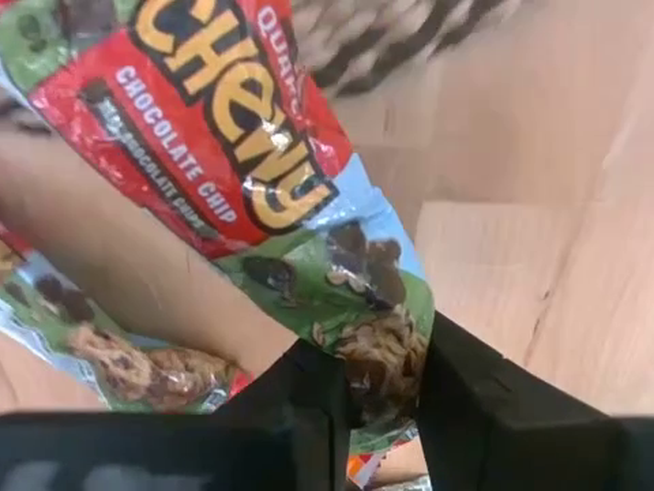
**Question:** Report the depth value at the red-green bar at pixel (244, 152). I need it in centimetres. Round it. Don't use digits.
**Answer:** Six centimetres

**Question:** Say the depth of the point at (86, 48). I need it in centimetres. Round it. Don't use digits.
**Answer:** Five centimetres

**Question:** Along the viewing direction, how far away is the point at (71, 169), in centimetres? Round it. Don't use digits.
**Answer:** Twelve centimetres

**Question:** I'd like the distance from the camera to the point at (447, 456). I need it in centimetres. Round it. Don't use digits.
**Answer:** Seven centimetres

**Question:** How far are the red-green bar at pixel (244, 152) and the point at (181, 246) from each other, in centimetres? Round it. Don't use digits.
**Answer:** Eight centimetres

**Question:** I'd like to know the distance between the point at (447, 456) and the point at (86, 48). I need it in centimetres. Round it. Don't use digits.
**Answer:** Eight centimetres

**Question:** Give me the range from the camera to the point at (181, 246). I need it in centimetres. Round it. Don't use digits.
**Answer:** Thirteen centimetres

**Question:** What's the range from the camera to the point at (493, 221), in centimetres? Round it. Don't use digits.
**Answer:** Thirteen centimetres

